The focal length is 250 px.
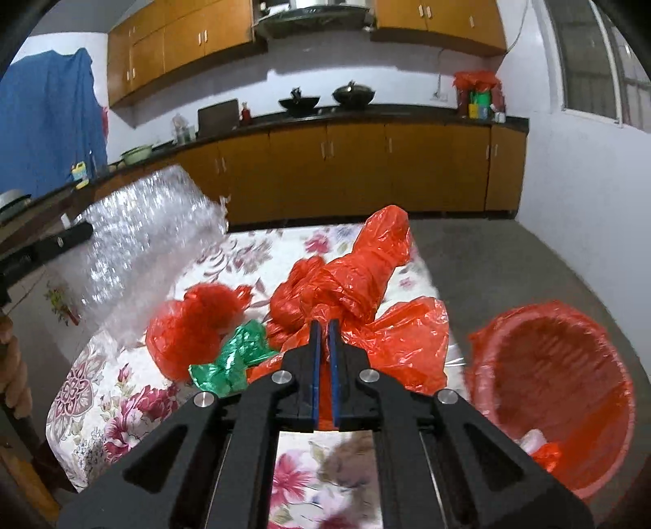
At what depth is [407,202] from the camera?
1.654 m

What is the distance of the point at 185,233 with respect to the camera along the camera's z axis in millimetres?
213

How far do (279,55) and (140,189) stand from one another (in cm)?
217.7

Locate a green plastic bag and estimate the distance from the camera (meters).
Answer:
(231, 361), 0.220 meters

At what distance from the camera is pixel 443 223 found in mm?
1660

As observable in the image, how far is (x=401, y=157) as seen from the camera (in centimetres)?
148.7

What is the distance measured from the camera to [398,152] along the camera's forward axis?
147.3 centimetres

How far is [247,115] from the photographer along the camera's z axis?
1797mm

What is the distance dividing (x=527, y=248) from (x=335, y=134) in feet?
4.900

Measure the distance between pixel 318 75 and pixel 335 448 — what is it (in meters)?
2.263

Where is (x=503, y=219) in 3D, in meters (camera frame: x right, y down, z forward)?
(1.488, -0.374, 1.674)

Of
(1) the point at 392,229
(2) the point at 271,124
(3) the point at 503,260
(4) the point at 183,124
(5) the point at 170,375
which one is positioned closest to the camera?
(1) the point at 392,229

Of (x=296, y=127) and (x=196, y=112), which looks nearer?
(x=296, y=127)

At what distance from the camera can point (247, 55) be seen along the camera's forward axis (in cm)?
149.1

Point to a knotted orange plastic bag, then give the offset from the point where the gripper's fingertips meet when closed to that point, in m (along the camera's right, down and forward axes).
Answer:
[346,285], offset (0.010, -0.026, 0.005)

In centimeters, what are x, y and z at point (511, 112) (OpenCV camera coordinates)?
(153.5, -125.2, 134.0)

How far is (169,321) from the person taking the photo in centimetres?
25.3

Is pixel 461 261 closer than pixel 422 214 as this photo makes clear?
Yes

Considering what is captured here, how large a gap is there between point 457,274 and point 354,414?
1.295 m
